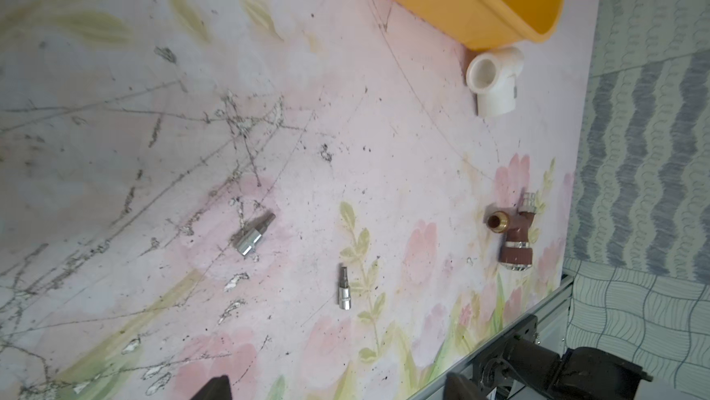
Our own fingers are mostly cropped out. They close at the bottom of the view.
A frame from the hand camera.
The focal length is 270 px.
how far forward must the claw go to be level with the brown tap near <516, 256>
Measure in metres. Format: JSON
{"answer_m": 0.261}

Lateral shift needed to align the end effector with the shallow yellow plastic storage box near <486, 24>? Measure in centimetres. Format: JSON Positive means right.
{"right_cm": 12.4}

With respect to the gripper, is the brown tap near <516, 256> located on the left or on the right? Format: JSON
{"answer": "right"}

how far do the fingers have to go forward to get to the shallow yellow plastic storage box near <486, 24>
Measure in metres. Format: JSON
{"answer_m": 0.212}

